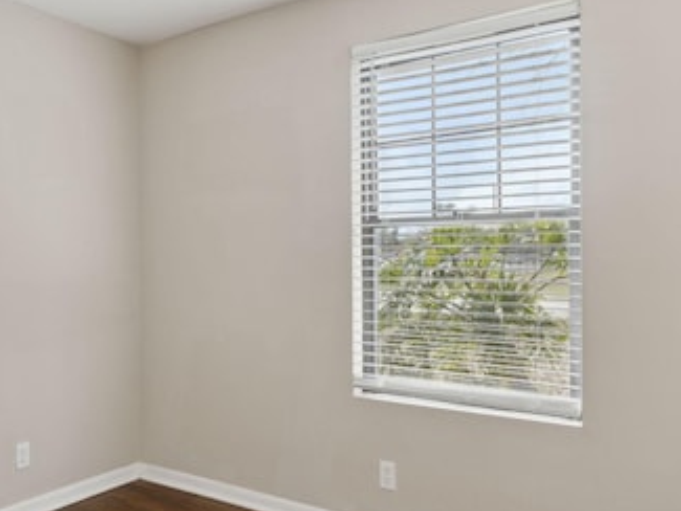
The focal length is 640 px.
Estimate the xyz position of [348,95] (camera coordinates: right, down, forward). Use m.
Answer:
(0.02, -0.75, 3.11)

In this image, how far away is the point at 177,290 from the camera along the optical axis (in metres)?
3.61

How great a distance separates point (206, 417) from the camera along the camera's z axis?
11.4 feet

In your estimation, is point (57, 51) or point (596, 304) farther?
point (57, 51)

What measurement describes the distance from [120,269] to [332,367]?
1409 millimetres

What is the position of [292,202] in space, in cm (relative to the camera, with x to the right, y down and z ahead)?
(-26, -26, 324)

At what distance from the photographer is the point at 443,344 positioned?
292 cm

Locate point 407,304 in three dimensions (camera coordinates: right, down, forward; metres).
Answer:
(0.28, 0.23, 3.00)

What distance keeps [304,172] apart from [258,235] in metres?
0.41

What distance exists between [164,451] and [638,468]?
2.38m

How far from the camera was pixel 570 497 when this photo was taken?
2.60m

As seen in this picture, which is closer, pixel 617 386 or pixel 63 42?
pixel 617 386

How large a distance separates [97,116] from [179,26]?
26.3 inches

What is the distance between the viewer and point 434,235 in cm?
294

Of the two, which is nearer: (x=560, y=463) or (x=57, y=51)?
(x=560, y=463)

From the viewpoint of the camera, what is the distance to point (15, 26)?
9.93 feet

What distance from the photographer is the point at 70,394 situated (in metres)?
3.26

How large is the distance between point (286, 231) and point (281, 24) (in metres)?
1.05

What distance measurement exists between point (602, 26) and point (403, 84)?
2.61ft

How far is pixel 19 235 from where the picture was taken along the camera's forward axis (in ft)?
9.89

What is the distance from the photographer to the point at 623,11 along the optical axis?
2.58 m
